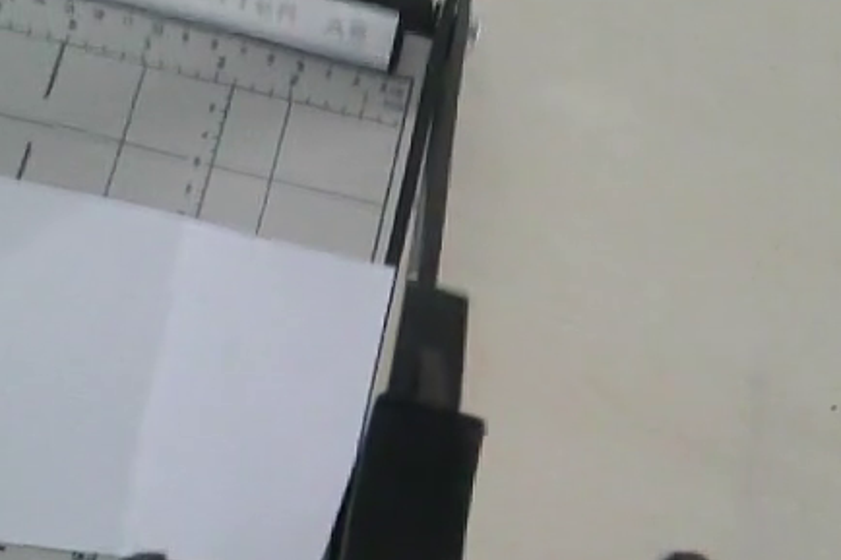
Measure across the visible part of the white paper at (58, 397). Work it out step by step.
Physical span ≈ 11.0 cm
Edge pixels: (26, 544), (102, 200)
Span in pixels = √((102 − 26)² + (544 − 200)²) = 352 px
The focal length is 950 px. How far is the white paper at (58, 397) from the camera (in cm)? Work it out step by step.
Distance = focal length × physical span ÷ span in pixels = 950 × 11.0 ÷ 352 = 29.7 cm
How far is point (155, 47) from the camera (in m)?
0.330
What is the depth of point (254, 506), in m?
0.289
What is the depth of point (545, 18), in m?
0.397
